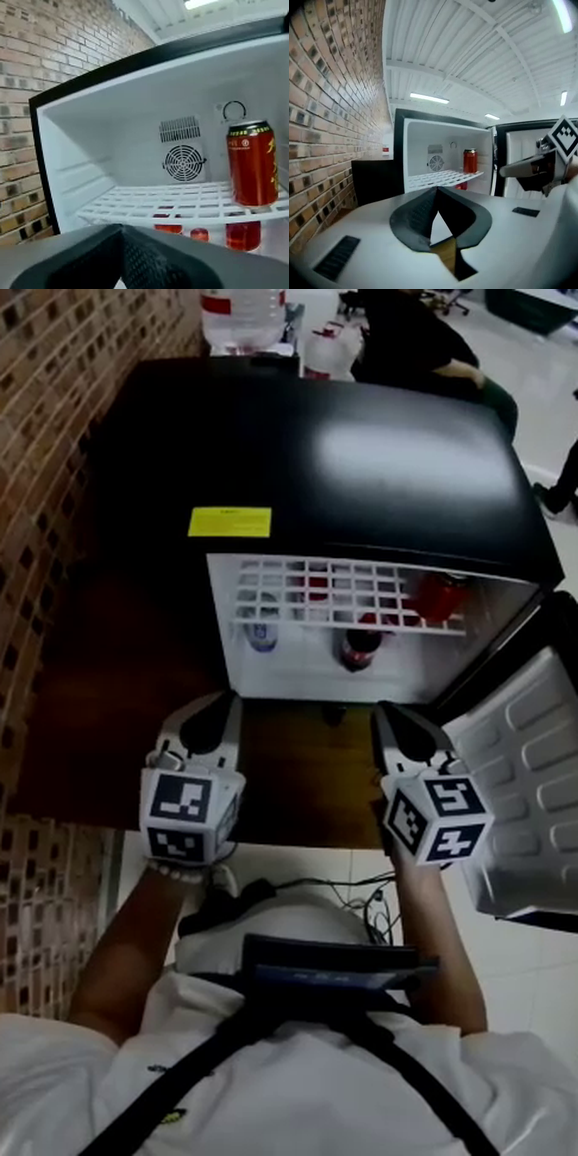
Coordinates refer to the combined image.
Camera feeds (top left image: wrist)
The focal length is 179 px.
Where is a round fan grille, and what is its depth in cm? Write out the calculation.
Pixel: (184, 162)
Endpoints: (171, 150), (197, 176)
Apparent span = √((197 − 171)² + (176 − 150)²) = 37 px
Physical span ≈ 8.0 cm
Distance = focal length × physical span / apparent span = 179 × 8.0 / 37 = 38.7 cm
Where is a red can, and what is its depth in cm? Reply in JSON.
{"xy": [252, 164], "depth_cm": 19.7}
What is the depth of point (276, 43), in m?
0.139
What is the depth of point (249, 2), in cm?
194.1
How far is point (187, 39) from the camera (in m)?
0.171
